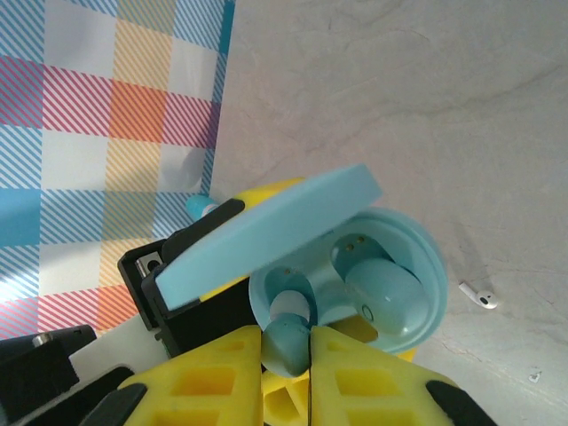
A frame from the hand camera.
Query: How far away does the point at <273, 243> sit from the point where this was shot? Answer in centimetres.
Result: 6.1 centimetres
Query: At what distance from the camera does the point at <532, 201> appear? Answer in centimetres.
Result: 26.6 centimetres
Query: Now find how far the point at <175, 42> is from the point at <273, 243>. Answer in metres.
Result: 0.615 metres
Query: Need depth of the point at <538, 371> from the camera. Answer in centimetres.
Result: 26.4 centimetres
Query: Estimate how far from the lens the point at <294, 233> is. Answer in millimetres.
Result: 60 millimetres
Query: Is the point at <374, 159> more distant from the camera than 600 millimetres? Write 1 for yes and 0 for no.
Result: 0
